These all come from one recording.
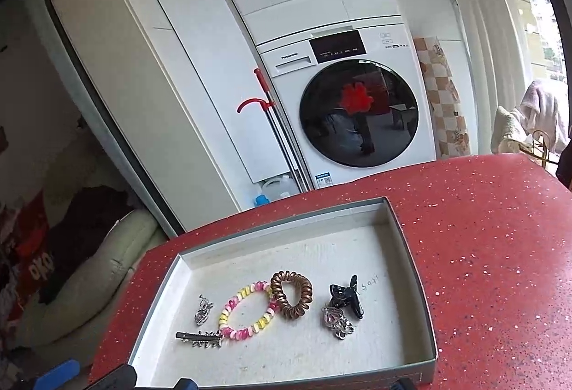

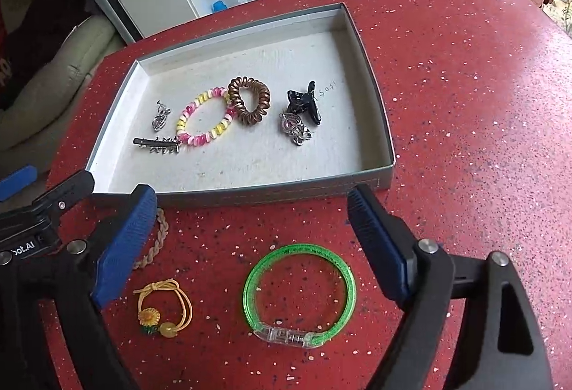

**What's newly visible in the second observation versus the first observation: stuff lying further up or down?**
down

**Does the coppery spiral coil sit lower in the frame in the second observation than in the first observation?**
no

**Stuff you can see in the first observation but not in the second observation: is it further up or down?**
up

